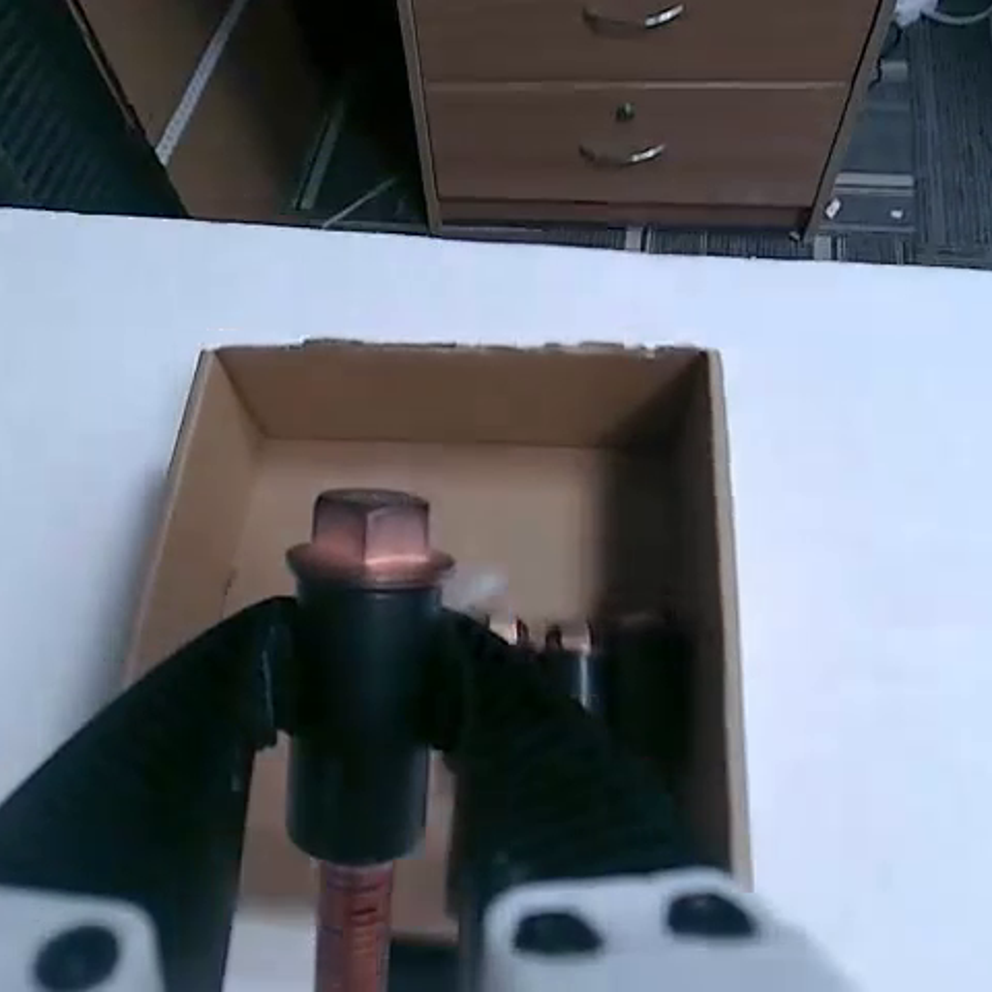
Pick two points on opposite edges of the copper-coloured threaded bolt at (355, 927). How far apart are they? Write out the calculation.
Real size: about 1.0 cm
Endpoints: (319, 925), (389, 930)
Size in the image = sqrt((389 - 319)^2 + (930 - 925)^2) = 70 px
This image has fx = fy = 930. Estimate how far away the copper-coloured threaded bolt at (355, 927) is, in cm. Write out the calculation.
Distance = focal length * real size / size in the image = 930 * 1.0 / 70 = 13.3 cm
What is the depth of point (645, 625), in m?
0.259
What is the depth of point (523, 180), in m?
1.196
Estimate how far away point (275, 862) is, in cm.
25.6
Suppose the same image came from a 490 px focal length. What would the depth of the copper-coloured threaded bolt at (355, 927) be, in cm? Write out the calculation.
Distance = focal length * real size / size in the image = 490 * 1.0 / 70 = 7.0 cm
